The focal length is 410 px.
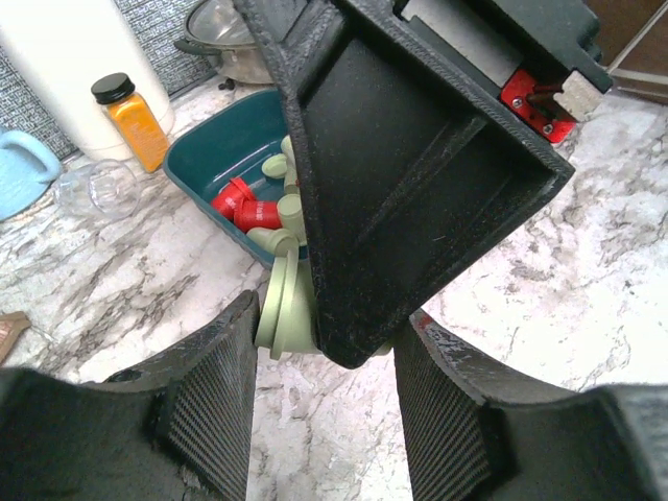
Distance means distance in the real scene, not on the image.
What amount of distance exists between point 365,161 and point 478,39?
0.120 feet

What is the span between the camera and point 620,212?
0.346m

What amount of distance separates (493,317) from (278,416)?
0.567 feet

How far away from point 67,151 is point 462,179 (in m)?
0.649

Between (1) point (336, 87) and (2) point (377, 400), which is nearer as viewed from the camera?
(1) point (336, 87)

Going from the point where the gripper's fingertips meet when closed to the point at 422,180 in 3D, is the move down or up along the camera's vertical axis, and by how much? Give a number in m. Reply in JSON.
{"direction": "up", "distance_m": 0.036}

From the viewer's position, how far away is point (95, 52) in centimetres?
44.1

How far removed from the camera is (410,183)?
10.1cm

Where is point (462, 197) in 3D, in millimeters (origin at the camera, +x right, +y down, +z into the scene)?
(33, -14, 103)

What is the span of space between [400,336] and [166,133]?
1.691 feet

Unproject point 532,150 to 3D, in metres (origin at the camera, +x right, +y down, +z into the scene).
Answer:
(0.043, -0.022, 0.088)

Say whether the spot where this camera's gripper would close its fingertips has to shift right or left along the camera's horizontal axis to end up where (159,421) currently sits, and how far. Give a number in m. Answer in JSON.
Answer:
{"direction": "left", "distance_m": 0.018}

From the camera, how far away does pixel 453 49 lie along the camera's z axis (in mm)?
91

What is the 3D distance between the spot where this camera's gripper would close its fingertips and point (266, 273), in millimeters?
225

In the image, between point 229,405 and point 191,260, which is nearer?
point 229,405

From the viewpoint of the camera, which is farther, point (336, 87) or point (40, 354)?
point (40, 354)

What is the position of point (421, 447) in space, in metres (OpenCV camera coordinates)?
(0.020, 0.045, 0.094)

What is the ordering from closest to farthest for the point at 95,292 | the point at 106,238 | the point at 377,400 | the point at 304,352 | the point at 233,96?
1. the point at 304,352
2. the point at 377,400
3. the point at 95,292
4. the point at 106,238
5. the point at 233,96

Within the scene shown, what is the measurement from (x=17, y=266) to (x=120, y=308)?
160 millimetres

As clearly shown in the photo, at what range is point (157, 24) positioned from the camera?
2.000 ft

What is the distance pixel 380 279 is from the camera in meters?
0.113

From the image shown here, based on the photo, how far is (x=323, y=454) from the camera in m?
0.265

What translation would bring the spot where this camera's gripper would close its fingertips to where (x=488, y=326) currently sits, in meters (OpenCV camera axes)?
(0.121, 0.037, 0.152)

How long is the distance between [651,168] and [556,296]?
17.7 cm

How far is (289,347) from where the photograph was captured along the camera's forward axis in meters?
0.131

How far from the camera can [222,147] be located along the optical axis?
1.475 ft

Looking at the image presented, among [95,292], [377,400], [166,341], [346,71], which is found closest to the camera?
[346,71]
